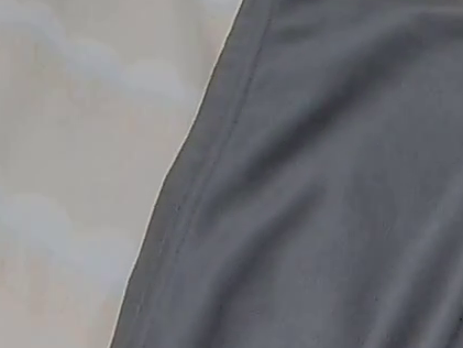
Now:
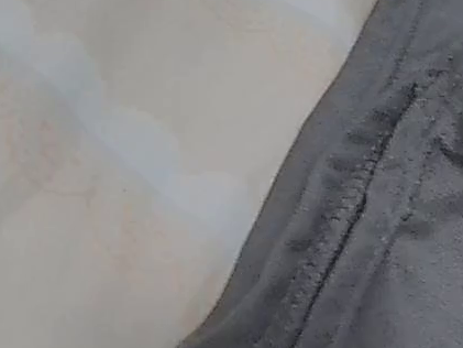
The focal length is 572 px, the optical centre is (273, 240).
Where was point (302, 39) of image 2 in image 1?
[157, 112]
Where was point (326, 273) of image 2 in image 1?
[196, 287]
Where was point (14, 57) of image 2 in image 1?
out of view
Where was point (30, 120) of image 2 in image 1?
out of view
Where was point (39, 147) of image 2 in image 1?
out of view
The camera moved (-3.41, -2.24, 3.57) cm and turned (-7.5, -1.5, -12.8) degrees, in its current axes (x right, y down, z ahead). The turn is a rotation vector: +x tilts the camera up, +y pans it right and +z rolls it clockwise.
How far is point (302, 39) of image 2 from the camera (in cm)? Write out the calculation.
Same point in image 1: (157, 112)
Lens distortion: too large to triangulate
Depth by eye ≈ 17.7 cm
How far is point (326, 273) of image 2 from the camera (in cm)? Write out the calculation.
Same point in image 1: (196, 287)
Lens distortion: small
Corrected for the turn = (196, 287) rotated by (7.5, 1.5, 12.8) degrees = (211, 196)
Shift in x = 211 − 326 = -115 px
Pixels from centre = 211 − 273 = -62 px
Depth = (focal length × move right − pixels from centre × move ahead) ÷ shift = (572 × (-3.41) − (-62) × 3.57) ÷ (-115) = (-1950.52 − (-221.34)) ÷ (-115) = -1729.18 ÷ (-115) = 15.0 cm
